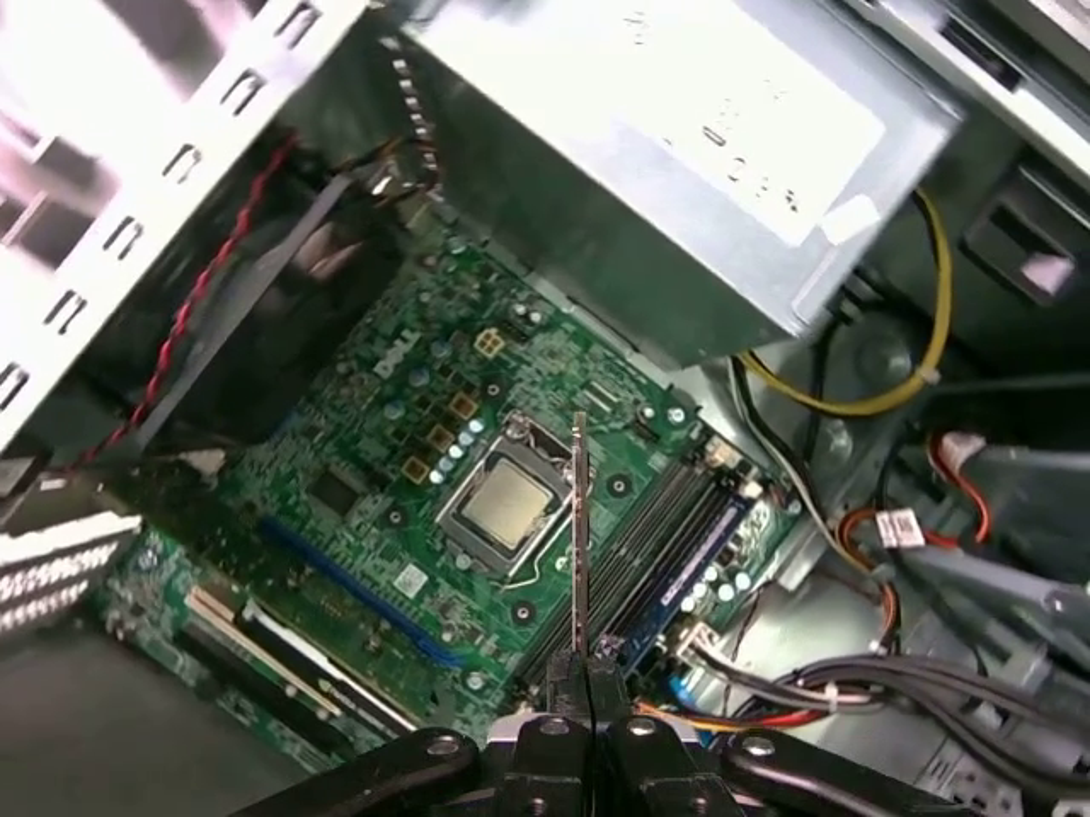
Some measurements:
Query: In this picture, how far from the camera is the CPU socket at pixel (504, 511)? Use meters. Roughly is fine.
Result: 0.31m.
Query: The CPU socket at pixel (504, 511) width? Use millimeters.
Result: 49mm.
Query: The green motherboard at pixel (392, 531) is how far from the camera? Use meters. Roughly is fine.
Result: 0.32m.
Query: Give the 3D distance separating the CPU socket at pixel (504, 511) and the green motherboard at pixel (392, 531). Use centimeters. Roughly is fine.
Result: 5cm.
